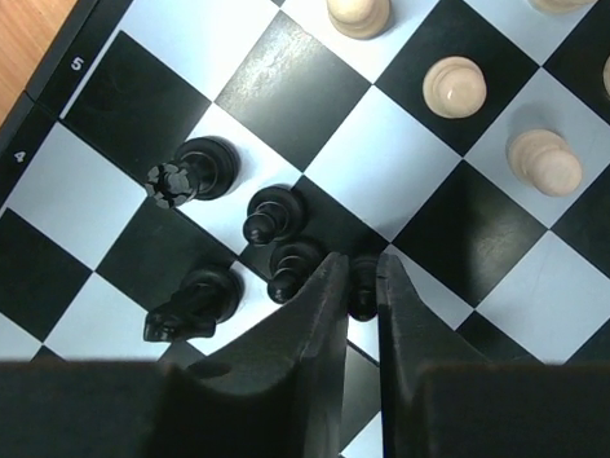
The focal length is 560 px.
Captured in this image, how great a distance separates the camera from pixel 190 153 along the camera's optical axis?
15.3cm

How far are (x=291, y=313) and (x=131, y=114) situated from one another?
0.089 metres

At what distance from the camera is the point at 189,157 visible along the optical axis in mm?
151

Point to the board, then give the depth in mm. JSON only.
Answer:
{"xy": [278, 82], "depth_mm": 151}

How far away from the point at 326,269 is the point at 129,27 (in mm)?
87

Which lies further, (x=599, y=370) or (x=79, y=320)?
(x=79, y=320)

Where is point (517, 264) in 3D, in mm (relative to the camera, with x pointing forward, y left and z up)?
(152, -60, -10)

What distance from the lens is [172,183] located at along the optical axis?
0.462 feet

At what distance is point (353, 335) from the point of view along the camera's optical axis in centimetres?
16.8

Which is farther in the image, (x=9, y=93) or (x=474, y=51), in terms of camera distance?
(x=9, y=93)

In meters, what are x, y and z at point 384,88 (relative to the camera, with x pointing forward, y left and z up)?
(0.146, -0.021, 0.038)

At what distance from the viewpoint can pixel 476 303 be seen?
6.21 inches

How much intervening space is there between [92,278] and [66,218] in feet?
0.065

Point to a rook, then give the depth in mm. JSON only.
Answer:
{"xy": [193, 168], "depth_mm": 143}

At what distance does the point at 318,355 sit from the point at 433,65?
0.297 ft

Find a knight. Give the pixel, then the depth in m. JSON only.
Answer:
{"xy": [191, 307], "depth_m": 0.154}

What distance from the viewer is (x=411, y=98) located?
5.72 inches

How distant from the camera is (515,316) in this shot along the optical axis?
15.7cm

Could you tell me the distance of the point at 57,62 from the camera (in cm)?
16.3

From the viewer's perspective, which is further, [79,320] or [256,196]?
[79,320]
